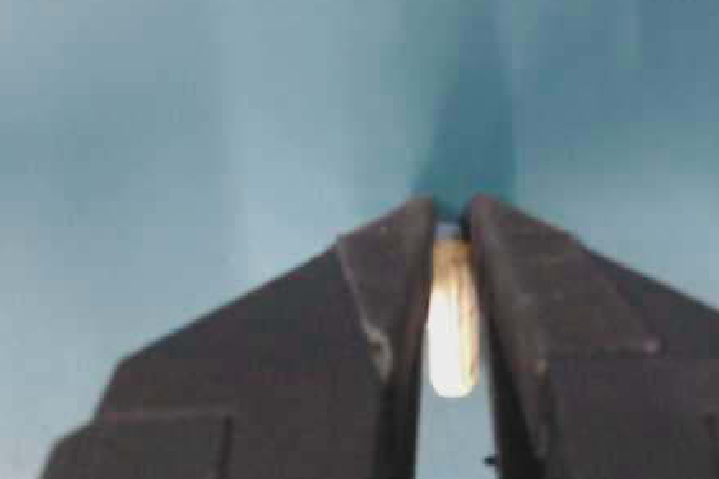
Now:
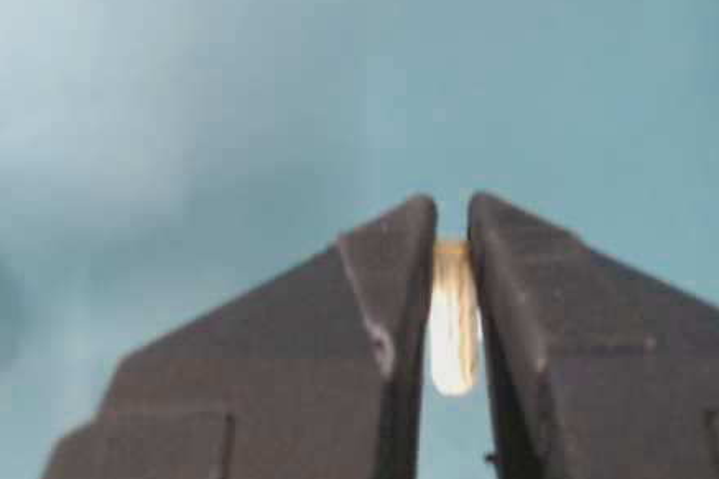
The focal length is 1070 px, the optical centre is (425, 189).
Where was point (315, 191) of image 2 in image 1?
[134, 116]
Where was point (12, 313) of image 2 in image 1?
out of view
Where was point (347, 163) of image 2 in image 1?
[182, 69]
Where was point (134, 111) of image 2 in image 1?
out of view
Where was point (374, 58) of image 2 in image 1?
out of view
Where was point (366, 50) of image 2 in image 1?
out of view
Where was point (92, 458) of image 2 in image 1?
on the gripper
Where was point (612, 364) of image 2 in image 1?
on the gripper
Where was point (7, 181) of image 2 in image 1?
out of view
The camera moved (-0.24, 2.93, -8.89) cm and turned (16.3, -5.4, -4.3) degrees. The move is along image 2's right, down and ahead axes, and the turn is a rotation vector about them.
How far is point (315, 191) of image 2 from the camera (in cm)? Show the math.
Match in image 1: (134, 116)
Lens distortion: small
With the camera's turn undone = (134, 116) rotated by (-16.3, 5.4, 4.3) degrees = (231, 404)
Shift in y = 404 - 191 = 213 px
Pixels from centre = 404 - 189 = 215 px
Depth = (focal length * move down - pixels from centre * move ahead) / shift = (1070 * 2.93 - 215 * (-8.89)) / 213 = (3135.1 - (-1911.35)) / 213 = 5046.45 / 213 = 23.7 cm
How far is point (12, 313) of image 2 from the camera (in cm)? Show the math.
Match in image 1: out of view, so can't triangulate
Depth by eye ~ 24.6 cm
